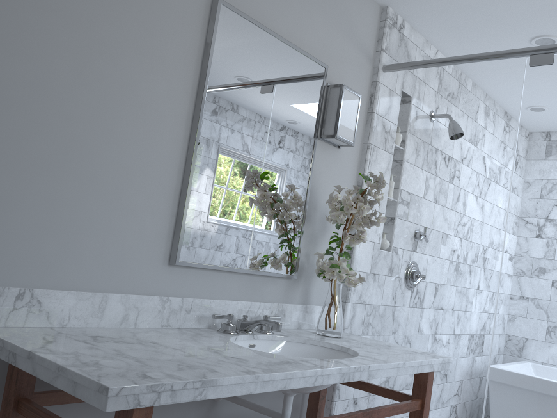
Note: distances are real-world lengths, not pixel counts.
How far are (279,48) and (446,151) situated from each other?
4594 millimetres

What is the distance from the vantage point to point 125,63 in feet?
5.98

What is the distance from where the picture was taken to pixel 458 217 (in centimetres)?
618

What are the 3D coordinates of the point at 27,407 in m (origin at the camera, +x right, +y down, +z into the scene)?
(-0.65, 0.52, 1.49)

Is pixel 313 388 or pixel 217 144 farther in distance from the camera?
pixel 217 144

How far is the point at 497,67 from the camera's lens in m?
6.75

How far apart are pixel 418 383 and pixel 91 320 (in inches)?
51.4

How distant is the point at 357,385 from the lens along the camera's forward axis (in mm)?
2463

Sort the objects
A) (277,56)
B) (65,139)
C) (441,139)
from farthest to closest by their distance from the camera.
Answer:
(441,139), (277,56), (65,139)

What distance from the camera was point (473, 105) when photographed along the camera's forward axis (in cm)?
692

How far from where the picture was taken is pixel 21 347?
134 cm

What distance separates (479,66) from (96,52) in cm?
609

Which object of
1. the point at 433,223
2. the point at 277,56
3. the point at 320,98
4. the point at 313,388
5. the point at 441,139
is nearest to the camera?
the point at 313,388

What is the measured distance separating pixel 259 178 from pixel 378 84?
100 cm

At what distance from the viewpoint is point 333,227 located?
2742 mm

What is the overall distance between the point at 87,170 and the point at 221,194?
54 centimetres

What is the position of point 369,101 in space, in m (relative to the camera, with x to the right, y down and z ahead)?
(0.47, -0.55, 2.91)

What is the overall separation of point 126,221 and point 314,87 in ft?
3.62

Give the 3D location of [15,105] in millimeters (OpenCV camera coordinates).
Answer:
(-721, -283, 1570)

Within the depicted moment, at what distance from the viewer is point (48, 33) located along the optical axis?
163cm

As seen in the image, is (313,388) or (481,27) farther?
(481,27)

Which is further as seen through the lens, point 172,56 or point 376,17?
point 376,17

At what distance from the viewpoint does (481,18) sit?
2916mm
